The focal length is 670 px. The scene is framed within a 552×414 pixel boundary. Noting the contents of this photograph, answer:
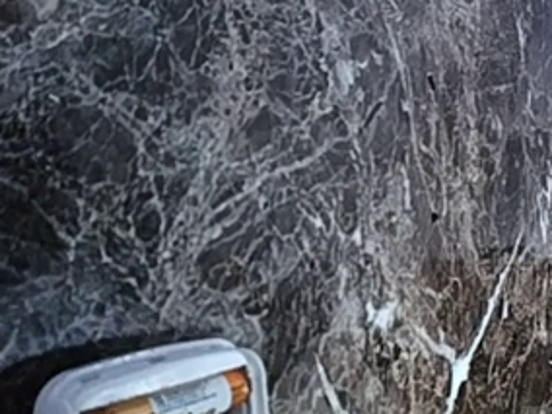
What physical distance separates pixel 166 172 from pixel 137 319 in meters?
0.03

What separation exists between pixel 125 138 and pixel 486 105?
0.21m

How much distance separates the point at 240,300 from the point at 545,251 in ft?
0.83

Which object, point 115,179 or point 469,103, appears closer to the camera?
point 115,179

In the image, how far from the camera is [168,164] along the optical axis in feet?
0.50

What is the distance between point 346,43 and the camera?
8.51 inches

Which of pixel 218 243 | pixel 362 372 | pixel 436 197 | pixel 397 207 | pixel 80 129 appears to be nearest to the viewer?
pixel 80 129

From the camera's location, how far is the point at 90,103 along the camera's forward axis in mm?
137

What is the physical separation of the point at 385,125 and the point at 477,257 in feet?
0.29

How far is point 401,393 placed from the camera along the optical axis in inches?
8.90

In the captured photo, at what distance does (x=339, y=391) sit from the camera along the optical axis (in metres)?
0.20

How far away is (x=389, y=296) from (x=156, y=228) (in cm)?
10.3

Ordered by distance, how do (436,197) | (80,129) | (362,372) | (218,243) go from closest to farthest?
(80,129) < (218,243) < (362,372) < (436,197)

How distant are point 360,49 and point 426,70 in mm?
50

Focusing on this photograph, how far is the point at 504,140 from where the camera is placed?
0.32 metres

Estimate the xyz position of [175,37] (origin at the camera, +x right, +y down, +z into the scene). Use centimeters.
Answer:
(-2.4, -4.1, 15.7)

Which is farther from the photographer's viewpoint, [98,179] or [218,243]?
[218,243]

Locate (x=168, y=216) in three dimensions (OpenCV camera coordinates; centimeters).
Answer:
(-2.5, 0.2, 15.1)

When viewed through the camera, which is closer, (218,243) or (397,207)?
(218,243)

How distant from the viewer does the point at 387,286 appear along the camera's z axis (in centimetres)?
22.2

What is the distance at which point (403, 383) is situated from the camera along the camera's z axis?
0.23 meters

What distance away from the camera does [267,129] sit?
0.593 ft

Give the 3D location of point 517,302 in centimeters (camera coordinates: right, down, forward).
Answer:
(12.2, 4.8, 32.0)
